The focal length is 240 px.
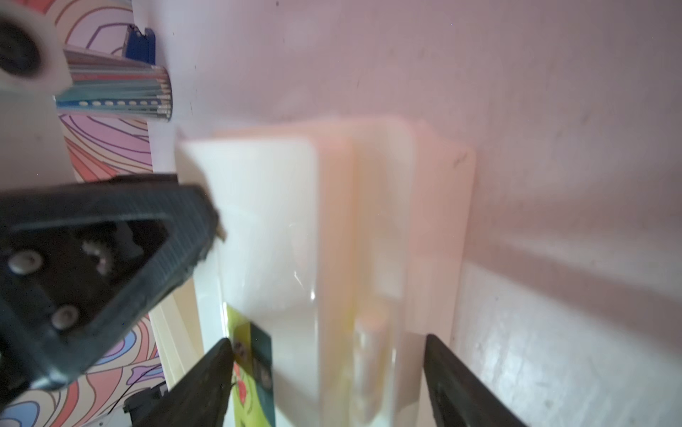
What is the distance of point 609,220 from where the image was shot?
0.084 meters

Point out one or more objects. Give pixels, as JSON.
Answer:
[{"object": "plastic wrap roll", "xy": [368, 354]}]

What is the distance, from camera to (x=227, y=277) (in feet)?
0.308

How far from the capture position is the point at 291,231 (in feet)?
0.221

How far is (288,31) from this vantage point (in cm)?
18.8

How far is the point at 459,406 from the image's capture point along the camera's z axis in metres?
0.071

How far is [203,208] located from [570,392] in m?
0.161

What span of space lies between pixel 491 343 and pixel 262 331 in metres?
0.110

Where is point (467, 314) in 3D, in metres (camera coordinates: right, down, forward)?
(0.070, 0.048, 0.123)

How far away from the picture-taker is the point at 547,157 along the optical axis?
92 mm

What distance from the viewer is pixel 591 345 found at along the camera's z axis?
0.304ft

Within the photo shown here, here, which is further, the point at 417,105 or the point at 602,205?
the point at 417,105

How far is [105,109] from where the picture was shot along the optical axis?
35.9 cm

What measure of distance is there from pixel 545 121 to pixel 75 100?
51.2cm

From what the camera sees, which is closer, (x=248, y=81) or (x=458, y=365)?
(x=458, y=365)

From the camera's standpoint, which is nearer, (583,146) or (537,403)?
(583,146)

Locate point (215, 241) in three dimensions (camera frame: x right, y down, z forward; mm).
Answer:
(-44, 10, 90)

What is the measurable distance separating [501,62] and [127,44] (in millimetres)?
544
